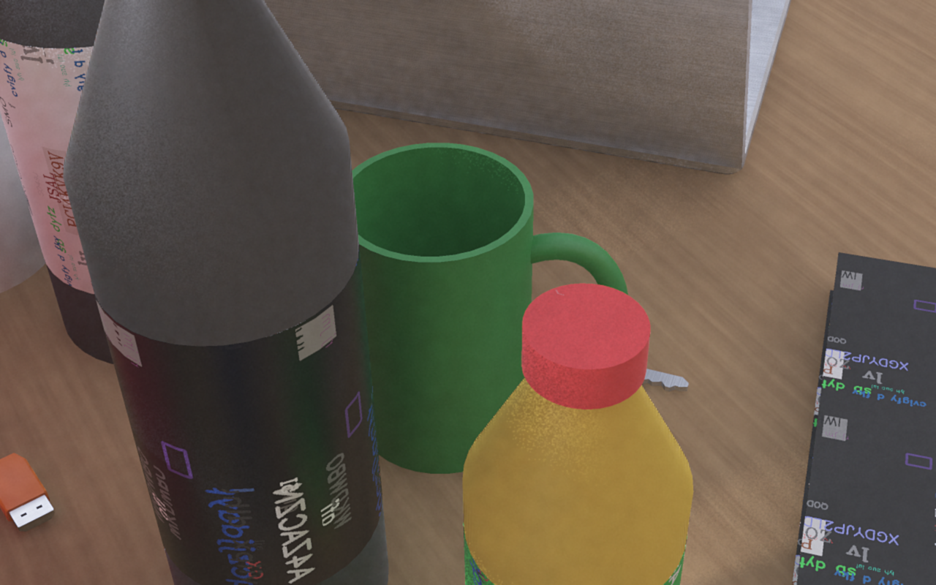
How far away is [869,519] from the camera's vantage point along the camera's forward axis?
45.4cm

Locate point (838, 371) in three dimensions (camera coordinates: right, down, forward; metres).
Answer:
(0.147, 0.031, 0.510)

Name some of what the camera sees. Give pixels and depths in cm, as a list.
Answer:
- laptop [553,69]: 59.1 cm
- bottle [578,457]: 30.7 cm

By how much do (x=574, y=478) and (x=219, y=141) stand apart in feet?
0.387

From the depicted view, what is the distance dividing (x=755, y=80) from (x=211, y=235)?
0.447m

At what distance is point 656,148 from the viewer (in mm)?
645

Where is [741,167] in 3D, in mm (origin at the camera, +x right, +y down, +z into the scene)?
(136, -62, 640)

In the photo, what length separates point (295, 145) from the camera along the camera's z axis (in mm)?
323

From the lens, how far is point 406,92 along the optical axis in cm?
66.0

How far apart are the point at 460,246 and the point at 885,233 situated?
0.736ft

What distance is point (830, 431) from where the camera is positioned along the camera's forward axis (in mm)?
486

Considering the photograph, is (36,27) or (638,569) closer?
(638,569)

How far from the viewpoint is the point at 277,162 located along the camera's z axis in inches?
12.60

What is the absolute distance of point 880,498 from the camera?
461mm

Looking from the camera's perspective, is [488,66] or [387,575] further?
[488,66]

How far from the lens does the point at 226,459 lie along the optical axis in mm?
370

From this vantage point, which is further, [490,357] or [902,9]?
[902,9]

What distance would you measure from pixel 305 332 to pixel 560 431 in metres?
0.082
